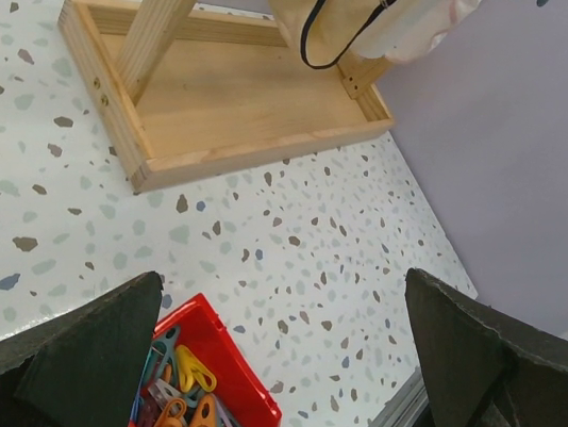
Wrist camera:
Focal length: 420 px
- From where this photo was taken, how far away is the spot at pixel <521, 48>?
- around 721 mm
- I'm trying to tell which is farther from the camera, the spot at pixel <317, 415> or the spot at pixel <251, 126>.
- the spot at pixel <251, 126>
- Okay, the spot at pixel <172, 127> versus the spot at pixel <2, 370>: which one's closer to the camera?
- the spot at pixel <2, 370>
